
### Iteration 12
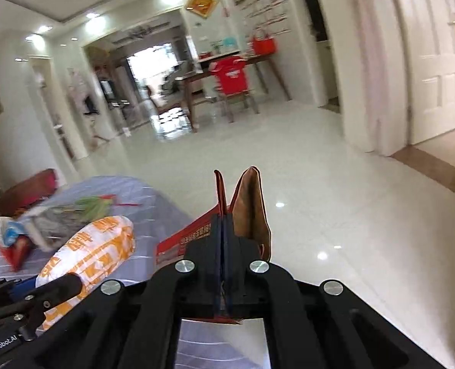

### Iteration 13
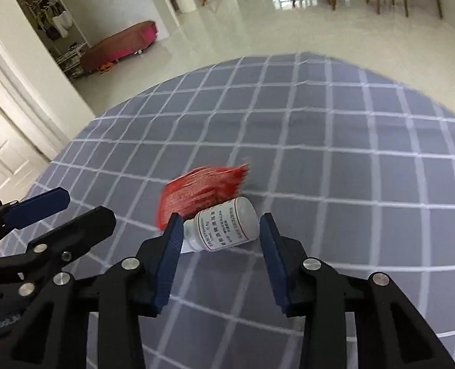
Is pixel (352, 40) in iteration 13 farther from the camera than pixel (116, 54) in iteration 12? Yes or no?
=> no
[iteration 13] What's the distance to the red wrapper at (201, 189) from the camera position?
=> ~0.4 feet
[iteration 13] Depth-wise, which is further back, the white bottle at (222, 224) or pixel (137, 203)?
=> pixel (137, 203)
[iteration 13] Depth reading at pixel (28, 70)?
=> ~3.2 feet
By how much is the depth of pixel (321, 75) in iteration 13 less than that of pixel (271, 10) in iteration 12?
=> 7.2 feet
